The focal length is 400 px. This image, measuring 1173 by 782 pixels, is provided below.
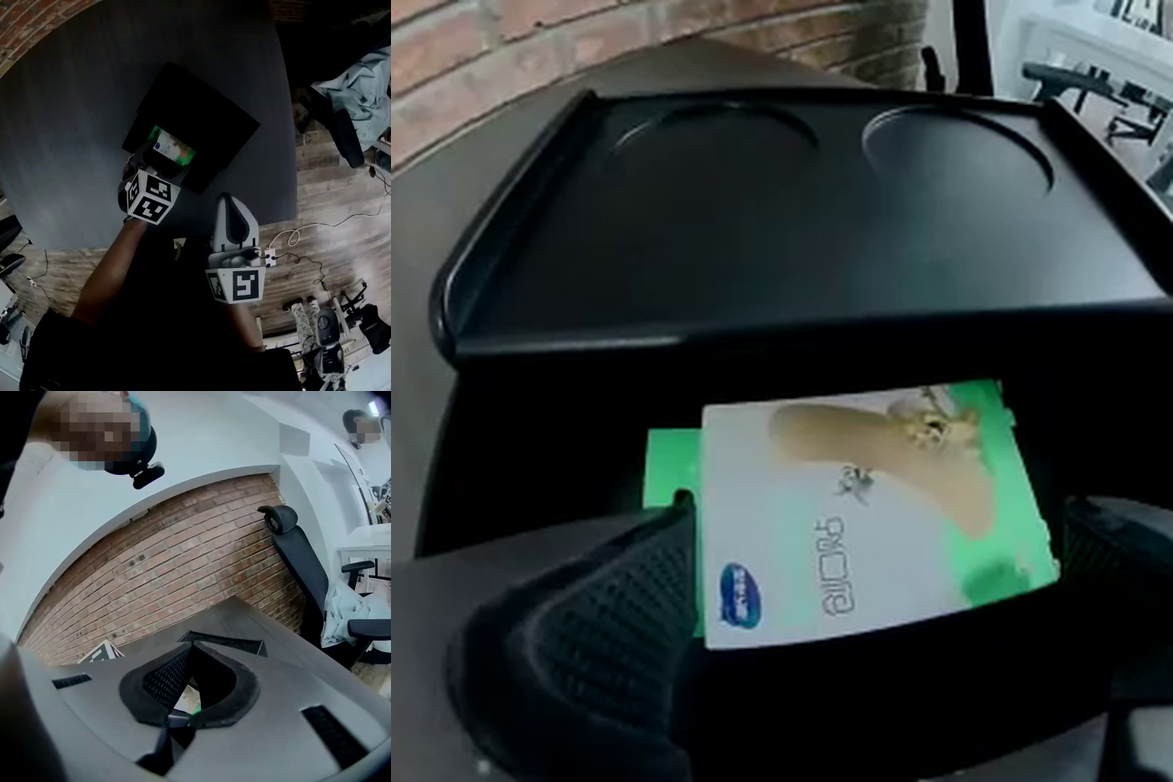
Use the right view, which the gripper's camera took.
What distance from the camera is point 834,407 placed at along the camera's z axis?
136mm

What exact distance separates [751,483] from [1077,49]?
1.140 m

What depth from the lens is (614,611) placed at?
69 millimetres

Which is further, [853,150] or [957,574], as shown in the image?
[853,150]

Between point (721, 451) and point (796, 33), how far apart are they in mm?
699

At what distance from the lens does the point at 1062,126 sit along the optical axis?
0.134m

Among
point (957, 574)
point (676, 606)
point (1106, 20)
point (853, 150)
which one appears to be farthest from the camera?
point (1106, 20)

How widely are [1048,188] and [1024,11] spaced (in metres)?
1.043

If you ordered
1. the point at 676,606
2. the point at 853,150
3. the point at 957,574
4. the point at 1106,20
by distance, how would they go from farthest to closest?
the point at 1106,20, the point at 853,150, the point at 957,574, the point at 676,606

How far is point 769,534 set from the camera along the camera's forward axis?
0.123 m

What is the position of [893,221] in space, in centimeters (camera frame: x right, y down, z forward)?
(3.5, -5.5, 11.8)

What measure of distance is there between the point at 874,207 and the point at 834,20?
718 mm

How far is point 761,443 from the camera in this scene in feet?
0.443

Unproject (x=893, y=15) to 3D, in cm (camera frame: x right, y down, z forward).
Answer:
(19.5, -79.5, 60.1)

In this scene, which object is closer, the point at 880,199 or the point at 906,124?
the point at 880,199

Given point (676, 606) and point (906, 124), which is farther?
point (906, 124)

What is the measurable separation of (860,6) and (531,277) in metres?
0.826

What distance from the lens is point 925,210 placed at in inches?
4.71

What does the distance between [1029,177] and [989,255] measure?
0.190 feet

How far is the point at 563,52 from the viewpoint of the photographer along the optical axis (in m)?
0.332

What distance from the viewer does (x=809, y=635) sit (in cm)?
11.1

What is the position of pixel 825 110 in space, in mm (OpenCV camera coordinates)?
(14, -121, 149)

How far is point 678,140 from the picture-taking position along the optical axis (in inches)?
5.69
